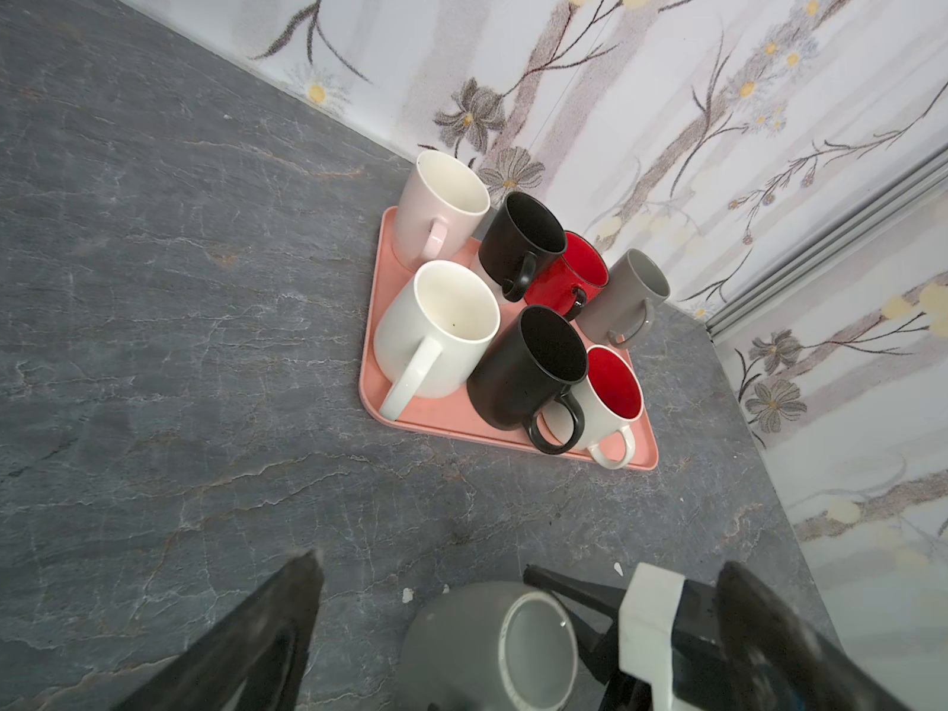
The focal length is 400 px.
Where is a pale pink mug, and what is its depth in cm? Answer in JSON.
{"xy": [435, 210], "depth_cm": 37.1}
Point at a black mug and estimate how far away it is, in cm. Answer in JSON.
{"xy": [526, 376], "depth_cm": 34.7}
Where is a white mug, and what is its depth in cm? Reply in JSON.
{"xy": [433, 332], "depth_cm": 30.4}
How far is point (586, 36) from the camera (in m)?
0.513
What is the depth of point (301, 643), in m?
0.088
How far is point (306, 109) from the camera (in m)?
0.488
